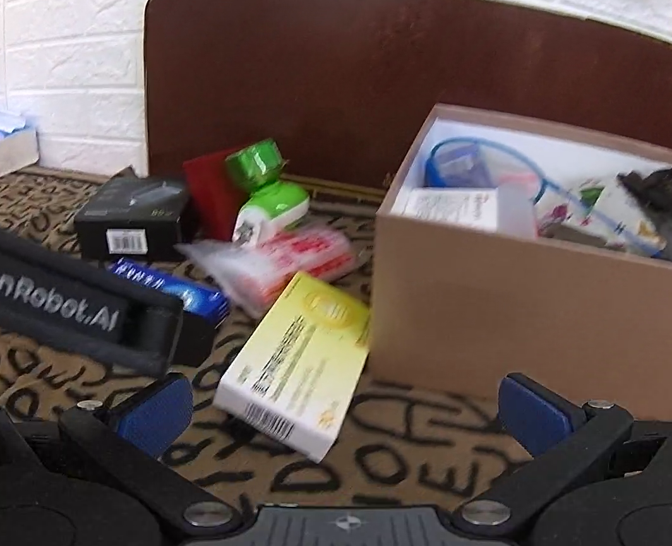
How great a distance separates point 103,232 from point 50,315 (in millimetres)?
329

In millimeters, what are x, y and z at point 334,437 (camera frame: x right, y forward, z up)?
(-1, 231, -84)

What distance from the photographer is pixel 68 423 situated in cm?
7.8

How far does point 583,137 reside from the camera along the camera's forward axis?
0.41 meters

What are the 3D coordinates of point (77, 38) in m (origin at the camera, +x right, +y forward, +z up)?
(-0.371, 0.540, 0.331)

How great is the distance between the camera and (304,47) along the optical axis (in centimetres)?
46.7

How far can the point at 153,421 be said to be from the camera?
0.10 metres

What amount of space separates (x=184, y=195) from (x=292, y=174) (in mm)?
161

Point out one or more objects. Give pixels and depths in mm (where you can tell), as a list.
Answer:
- black box (132, 220): 373 mm
- red box (211, 188): 400 mm
- brown cardboard box (580, 347): 242 mm
- blue medicine box (189, 292)
- yellow medicine box (300, 355): 267 mm

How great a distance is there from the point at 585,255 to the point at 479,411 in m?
0.12

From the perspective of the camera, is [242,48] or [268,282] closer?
[268,282]

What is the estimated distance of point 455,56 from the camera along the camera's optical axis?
1.405ft

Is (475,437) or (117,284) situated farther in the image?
(475,437)

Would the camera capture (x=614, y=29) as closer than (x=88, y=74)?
Yes

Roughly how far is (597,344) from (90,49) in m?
0.68

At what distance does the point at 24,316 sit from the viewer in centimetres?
8.0

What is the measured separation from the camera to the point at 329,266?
1.237 feet

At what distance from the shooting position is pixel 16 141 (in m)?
0.59
